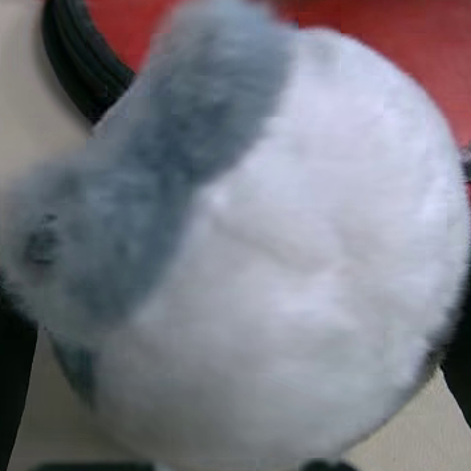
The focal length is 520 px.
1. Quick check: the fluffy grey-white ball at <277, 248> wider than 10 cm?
No.
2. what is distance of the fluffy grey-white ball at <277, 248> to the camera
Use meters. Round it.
0.06 m, roughly.
